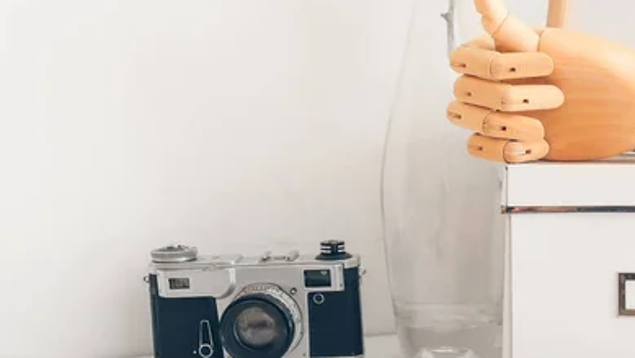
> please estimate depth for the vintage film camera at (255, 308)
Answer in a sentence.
Measured from the camera, the vintage film camera at (255, 308) is 1147 mm away.
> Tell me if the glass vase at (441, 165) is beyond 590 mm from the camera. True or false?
True.
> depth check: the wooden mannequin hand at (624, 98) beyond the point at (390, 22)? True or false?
False.
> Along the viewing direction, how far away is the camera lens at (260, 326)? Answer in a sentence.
From the lens, the camera lens at (260, 326) is about 1150 mm away.
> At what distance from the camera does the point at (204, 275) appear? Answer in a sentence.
In this image, the depth of the point at (204, 275) is roughly 1165 mm.
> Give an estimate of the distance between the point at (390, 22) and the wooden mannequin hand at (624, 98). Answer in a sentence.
distance from the point at (390, 22) to the wooden mannequin hand at (624, 98) is roughly 306 mm
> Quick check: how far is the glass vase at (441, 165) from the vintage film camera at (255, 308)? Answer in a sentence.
The estimated distance from the vintage film camera at (255, 308) to the glass vase at (441, 165) is 161 mm.
